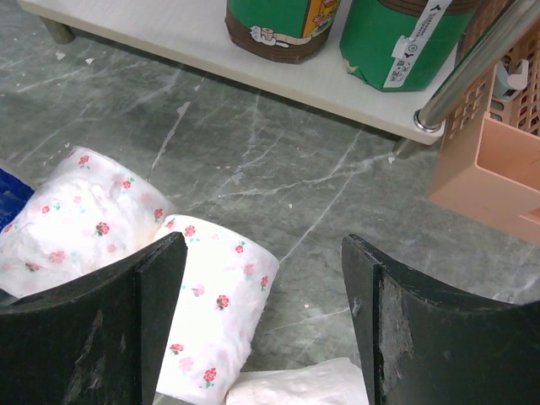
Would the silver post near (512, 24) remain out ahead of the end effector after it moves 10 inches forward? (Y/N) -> N
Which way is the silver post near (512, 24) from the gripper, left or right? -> right
